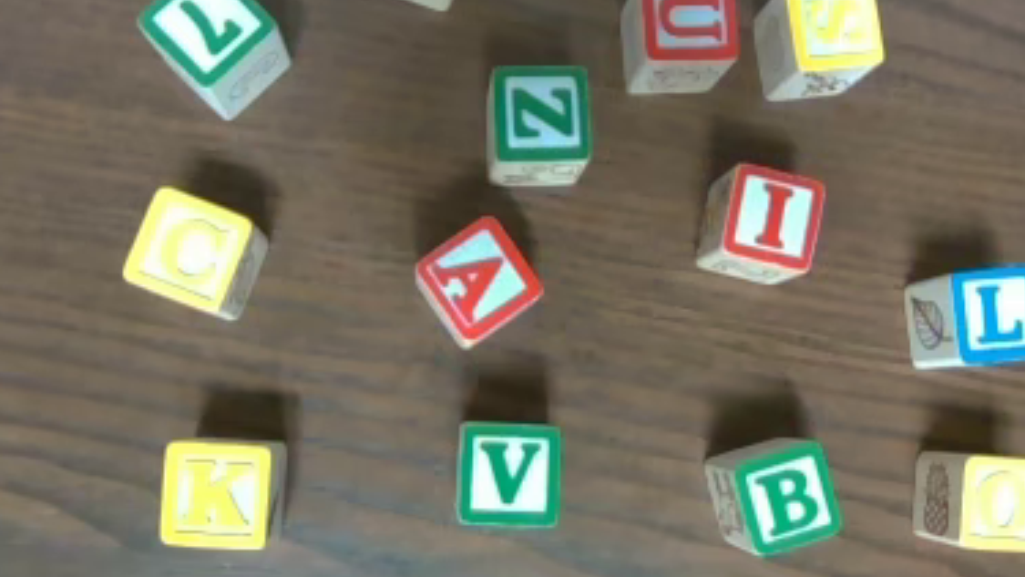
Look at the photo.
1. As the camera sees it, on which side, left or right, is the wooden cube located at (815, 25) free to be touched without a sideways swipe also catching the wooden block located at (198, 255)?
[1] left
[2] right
2
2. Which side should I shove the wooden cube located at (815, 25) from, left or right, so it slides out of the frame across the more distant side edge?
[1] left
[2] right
2
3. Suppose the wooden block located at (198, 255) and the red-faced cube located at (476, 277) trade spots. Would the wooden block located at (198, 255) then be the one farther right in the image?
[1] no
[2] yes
2
